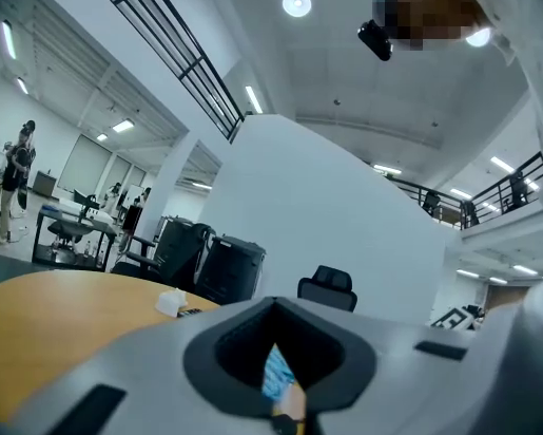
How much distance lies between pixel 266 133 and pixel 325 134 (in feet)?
11.986

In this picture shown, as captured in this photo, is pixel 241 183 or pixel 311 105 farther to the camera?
pixel 311 105

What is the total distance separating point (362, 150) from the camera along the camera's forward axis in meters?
5.266

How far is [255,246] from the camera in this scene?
1.914 metres

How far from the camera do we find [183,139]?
81.32 inches

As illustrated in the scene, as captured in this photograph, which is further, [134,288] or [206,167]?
[206,167]

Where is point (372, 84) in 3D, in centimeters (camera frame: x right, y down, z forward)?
(268.9, -359.2, 308.7)

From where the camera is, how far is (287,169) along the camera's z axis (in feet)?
7.861

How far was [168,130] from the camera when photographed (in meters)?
2.501

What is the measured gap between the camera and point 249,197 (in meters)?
2.453

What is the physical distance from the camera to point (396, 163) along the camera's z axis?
498.3cm

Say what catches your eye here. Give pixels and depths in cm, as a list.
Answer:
- white wad (170, 304): 49.8 cm

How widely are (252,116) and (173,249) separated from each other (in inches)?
114.10

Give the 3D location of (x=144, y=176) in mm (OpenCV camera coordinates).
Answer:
(-4123, -1327, 4353)

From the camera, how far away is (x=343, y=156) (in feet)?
7.221

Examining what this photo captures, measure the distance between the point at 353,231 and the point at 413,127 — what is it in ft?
15.695

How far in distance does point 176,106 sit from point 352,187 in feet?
8.737

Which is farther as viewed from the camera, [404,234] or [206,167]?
[206,167]
